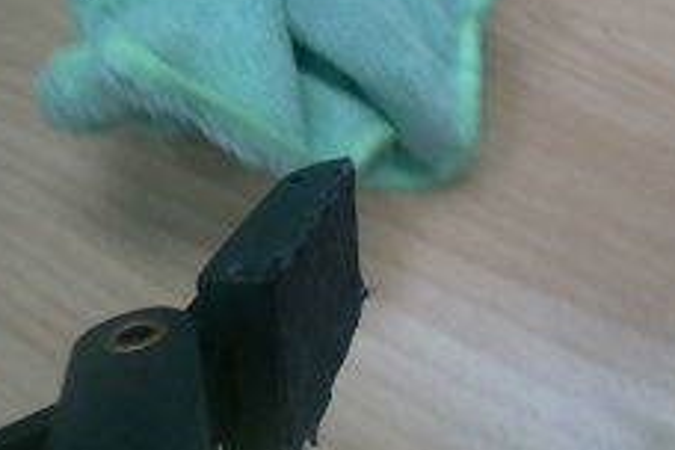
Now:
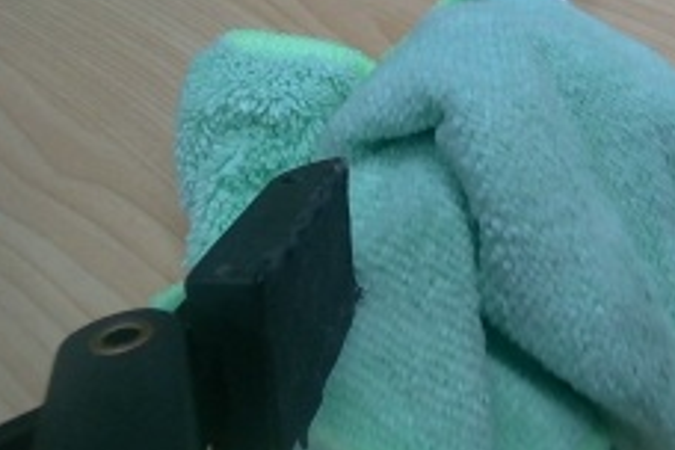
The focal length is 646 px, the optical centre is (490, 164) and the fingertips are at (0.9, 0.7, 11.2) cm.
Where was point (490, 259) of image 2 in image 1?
out of view
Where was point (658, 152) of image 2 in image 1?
out of view
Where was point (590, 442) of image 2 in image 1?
[375, 124]
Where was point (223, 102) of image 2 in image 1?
out of view
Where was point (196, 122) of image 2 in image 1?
out of view
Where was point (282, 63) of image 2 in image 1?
out of view
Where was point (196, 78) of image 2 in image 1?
out of view
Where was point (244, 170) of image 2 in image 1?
out of view
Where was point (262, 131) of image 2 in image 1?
out of view
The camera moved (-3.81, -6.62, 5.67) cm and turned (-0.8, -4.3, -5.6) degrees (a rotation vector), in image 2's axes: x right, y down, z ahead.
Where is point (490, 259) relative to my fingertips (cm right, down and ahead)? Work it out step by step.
In image 1: out of view, so can't triangulate
Estimated depth ≈ 9.2 cm
Right of the camera = (x - centre x) * depth / focal length = (490 - 490) * 9.2 / 646 = 0.0 cm
Down from the camera = (y - centre y) * depth / focal length = (259 - 164) * 9.2 / 646 = 1.4 cm
From the fingertips = (right, down, depth) - fingertips = (0.0, 1.4, 9.2) - (0.9, 0.7, 11.2) = (-0.9, 0.7, -2.0) cm
Would the fingertips close on that exact spot? yes
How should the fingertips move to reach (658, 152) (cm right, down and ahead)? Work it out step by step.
In image 1: out of view, so can't triangulate
Estimated depth ≈ 11.5 cm
Right of the camera = (x - centre x) * depth / focal length = (658 - 490) * 11.5 / 646 = 3.0 cm
Down from the camera = (y - centre y) * depth / focal length = (152 - 164) * 11.5 / 646 = -0.2 cm
From the fingertips = (right, down, depth) - fingertips = (3.0, -0.2, 11.5) - (0.9, 0.7, 11.2) = (2.1, -0.9, 0.3) cm
Would the fingertips close on that exact spot? maybe
